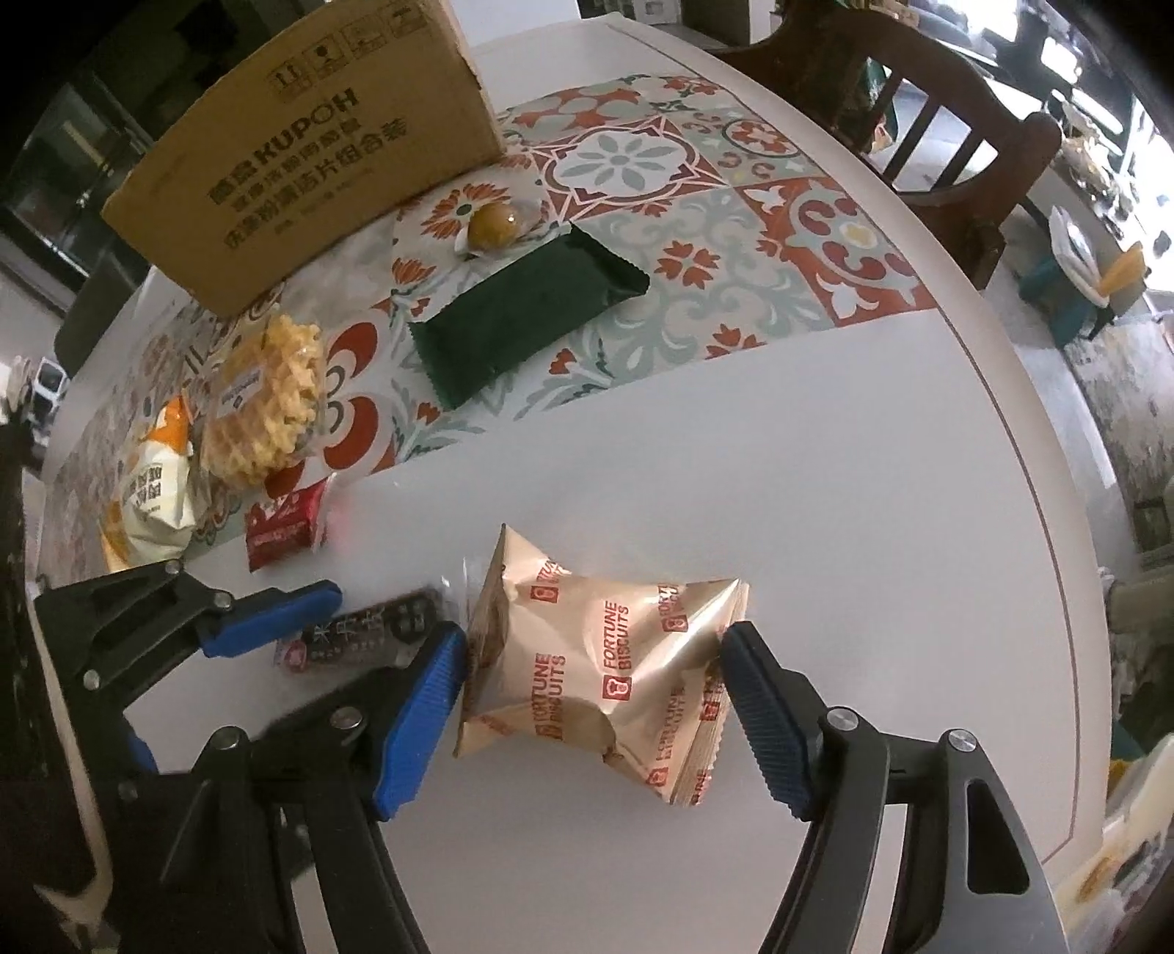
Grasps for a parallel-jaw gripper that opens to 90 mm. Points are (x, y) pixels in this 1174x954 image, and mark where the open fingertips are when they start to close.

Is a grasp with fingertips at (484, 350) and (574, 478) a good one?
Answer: No

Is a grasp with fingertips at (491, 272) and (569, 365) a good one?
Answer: Yes

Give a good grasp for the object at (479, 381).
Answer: [[460, 278], [602, 368]]

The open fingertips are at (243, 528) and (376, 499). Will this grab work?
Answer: Yes

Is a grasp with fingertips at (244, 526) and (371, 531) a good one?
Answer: Yes

